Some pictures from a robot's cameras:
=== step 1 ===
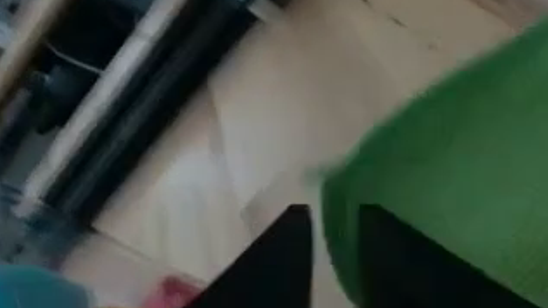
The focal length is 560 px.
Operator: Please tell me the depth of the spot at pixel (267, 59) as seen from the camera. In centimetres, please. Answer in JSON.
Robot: {"result_cm": 30}
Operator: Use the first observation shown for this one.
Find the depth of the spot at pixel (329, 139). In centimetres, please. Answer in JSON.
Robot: {"result_cm": 23}
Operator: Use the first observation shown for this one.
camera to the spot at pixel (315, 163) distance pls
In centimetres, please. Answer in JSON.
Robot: {"result_cm": 23}
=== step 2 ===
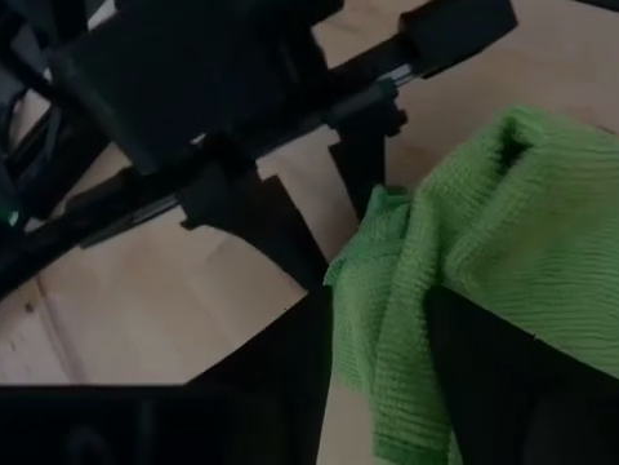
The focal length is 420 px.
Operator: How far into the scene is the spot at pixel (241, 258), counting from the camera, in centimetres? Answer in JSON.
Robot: {"result_cm": 24}
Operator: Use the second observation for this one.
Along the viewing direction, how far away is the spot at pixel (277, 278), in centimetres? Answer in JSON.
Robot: {"result_cm": 22}
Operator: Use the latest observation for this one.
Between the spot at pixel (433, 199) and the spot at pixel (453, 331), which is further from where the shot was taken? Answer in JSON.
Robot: {"result": "spot at pixel (433, 199)"}
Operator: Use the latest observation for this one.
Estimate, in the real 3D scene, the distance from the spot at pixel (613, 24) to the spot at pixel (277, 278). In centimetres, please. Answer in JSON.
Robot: {"result_cm": 21}
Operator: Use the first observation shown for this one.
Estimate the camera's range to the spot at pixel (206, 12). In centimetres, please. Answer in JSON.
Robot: {"result_cm": 33}
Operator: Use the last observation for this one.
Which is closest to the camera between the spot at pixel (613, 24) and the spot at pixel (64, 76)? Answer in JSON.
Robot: {"result": "spot at pixel (64, 76)"}
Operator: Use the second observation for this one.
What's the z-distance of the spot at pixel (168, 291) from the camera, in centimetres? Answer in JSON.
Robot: {"result_cm": 26}
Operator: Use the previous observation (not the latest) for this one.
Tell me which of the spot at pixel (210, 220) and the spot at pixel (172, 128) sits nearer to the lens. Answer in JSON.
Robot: {"result": "spot at pixel (210, 220)"}
